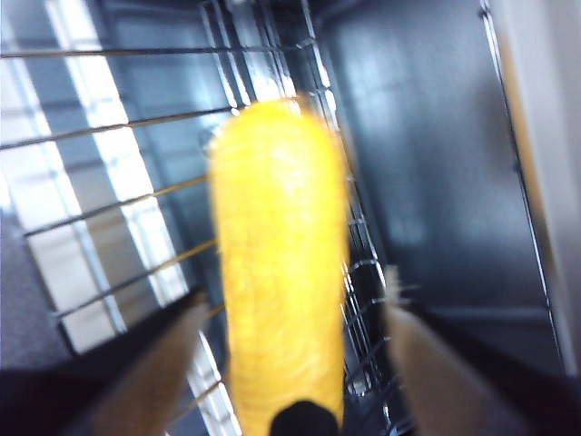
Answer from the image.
For a straight-on approach to the corn, shift the end effector 5 mm to the left and 9 mm up.
